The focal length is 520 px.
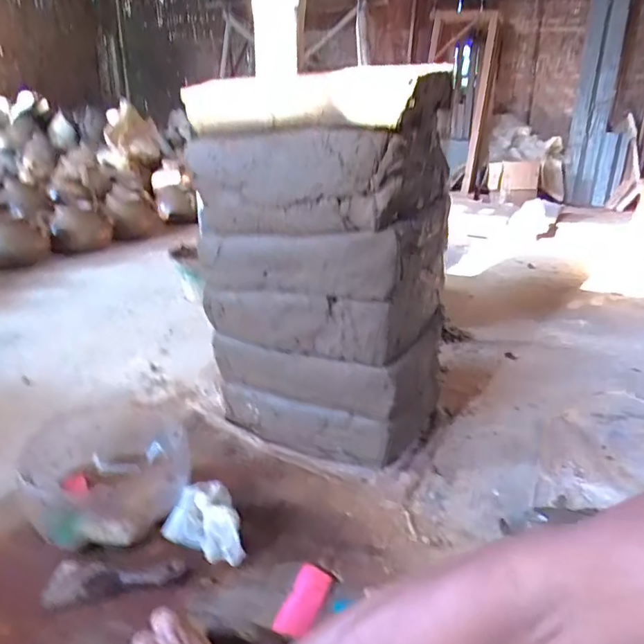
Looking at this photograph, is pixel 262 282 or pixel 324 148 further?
pixel 262 282

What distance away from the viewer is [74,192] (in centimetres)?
259.0

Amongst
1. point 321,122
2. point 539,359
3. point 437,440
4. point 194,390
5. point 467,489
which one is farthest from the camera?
point 539,359

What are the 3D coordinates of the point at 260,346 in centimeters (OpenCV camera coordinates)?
(-10.7, 4.3, 91.9)

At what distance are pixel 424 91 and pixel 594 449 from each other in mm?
706

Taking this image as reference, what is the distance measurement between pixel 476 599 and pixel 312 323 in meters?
0.590

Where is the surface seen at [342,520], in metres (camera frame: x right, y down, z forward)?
(0.032, 0.312, 0.825)

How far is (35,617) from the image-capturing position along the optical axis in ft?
2.173

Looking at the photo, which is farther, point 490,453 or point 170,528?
point 490,453

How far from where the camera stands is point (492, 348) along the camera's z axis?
1395mm

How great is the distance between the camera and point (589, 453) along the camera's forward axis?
3.146ft

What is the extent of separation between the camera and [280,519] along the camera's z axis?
0.808 meters

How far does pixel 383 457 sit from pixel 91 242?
1.955 meters

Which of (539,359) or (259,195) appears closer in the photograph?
(259,195)

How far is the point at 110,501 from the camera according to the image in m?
0.750

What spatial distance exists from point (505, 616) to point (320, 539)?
1.771 ft

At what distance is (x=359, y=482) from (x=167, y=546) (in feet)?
1.050

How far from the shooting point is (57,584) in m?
0.702

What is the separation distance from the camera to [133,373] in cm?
128.8

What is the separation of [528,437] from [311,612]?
1.806ft

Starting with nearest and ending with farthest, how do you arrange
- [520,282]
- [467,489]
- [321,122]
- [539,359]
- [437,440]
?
[321,122] < [467,489] < [437,440] < [539,359] < [520,282]

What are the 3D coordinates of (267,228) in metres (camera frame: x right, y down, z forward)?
(-0.084, -0.145, 0.815)

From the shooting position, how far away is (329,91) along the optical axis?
0.963 m
